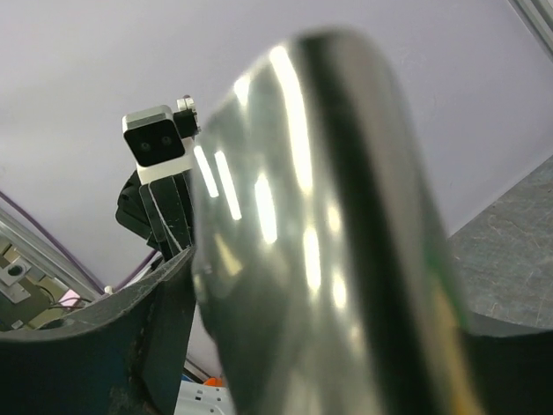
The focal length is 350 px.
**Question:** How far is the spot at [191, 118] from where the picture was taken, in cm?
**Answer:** 28.8

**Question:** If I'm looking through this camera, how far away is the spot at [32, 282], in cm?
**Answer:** 77.2

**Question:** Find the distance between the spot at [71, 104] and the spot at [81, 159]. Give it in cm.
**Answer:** 10.8

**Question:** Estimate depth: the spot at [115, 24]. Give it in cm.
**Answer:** 62.4

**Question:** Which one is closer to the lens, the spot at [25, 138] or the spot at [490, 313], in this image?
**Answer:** spot at [490, 313]

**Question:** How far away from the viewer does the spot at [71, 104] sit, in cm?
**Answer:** 67.0

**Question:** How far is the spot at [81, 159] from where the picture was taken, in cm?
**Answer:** 70.4

